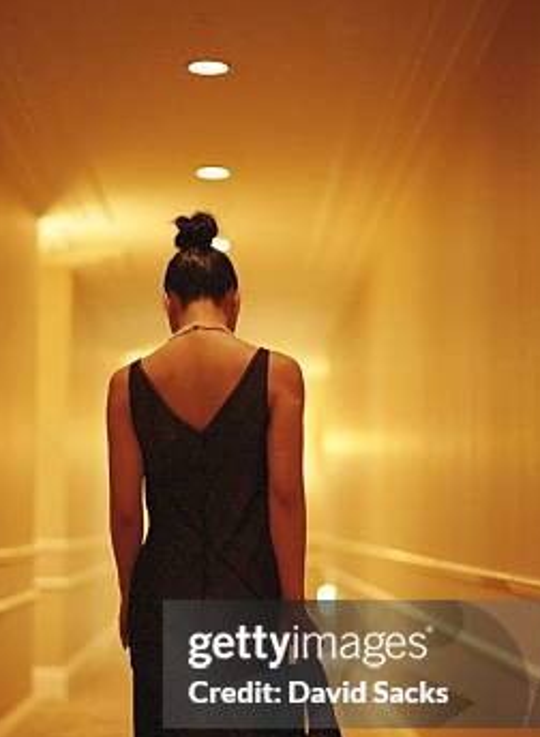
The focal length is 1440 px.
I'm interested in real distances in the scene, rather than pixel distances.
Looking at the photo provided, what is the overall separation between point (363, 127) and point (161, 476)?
303cm

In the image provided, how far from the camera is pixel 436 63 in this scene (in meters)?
4.90

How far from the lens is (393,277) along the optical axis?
7140 mm

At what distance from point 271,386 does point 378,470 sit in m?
4.64

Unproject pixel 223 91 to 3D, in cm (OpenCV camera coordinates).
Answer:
(-17, -102, 538)

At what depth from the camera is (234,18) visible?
4.63m

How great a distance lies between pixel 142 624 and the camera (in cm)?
306

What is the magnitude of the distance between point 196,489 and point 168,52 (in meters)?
2.31

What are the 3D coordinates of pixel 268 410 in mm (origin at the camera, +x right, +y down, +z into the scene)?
(-2, 88, 3052)

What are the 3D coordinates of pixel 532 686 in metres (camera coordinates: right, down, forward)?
(0.69, 0.84, 3.80)

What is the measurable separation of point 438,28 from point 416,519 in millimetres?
2220

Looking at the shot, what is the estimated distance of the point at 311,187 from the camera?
682 centimetres

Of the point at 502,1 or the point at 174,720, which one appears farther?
the point at 502,1

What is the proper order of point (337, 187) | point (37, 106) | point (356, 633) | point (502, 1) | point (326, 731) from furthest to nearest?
point (356, 633), point (337, 187), point (37, 106), point (502, 1), point (326, 731)

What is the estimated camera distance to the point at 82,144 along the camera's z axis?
6.03 metres

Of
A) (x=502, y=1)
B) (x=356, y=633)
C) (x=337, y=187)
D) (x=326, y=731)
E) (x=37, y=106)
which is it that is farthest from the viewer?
(x=356, y=633)

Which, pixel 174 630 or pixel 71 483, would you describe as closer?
pixel 174 630

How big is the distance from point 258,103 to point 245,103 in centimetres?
5

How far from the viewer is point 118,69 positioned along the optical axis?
5.07m

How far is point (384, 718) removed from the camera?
6.93 m

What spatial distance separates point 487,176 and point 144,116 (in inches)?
64.7

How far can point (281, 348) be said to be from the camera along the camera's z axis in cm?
1313

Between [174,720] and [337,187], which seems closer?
[174,720]
